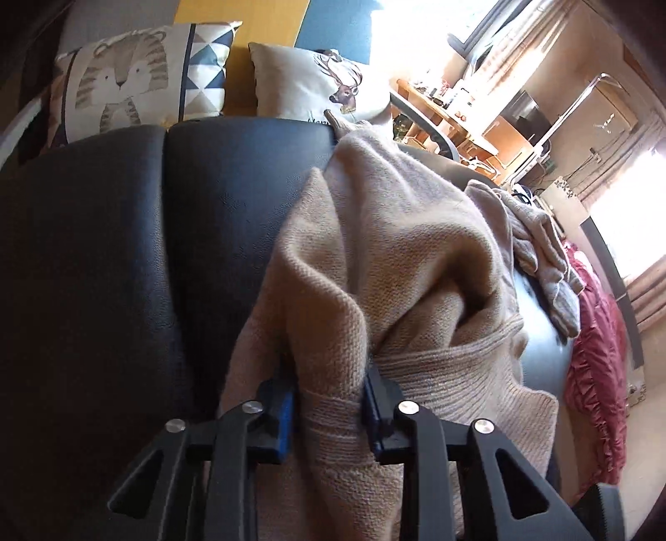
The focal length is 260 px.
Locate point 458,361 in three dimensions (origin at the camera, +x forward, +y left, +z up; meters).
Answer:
(0.123, -0.071, -0.039)

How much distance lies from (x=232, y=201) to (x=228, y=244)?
0.149 ft

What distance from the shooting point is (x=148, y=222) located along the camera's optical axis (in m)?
0.153

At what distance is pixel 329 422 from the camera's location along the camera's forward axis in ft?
0.289

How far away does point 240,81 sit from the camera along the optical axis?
0.499 metres

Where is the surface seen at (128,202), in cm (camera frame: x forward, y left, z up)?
(15.1, 16.0, 7.1)

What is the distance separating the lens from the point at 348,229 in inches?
5.94

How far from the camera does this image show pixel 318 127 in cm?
30.8

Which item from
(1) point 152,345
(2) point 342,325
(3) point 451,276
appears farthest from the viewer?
(3) point 451,276

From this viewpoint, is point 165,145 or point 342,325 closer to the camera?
point 342,325

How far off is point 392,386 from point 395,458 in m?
0.031

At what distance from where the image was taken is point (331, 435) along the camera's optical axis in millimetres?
86

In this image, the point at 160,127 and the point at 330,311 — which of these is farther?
the point at 160,127

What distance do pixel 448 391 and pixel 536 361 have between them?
0.289 meters

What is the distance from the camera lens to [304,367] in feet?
0.317

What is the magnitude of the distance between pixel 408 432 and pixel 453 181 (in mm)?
477

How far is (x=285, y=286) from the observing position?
10.9cm

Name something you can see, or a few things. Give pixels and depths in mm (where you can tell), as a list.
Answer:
- pink ruffled cloth (595, 375)
- beige knit sweater (400, 258): 128 mm
- deer-print cushion (316, 83): 529 mm
- tiger-print cushion (133, 79)
